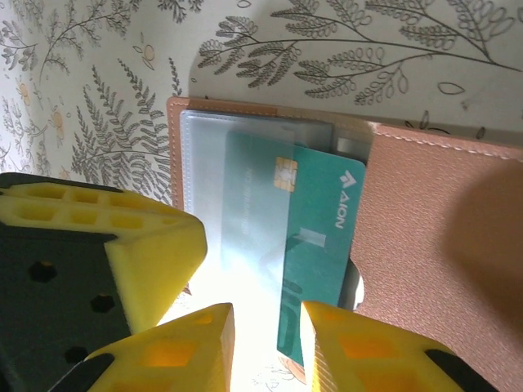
For alignment with the teal card at pixel (323, 237), the direction of travel is right.
From the viewpoint of this photo, the teal card at pixel (323, 237) is 10.6 cm away.
In the gripper frame, the vertical correction needed to align with the teal card at pixel (323, 237) is 1.5 cm up.
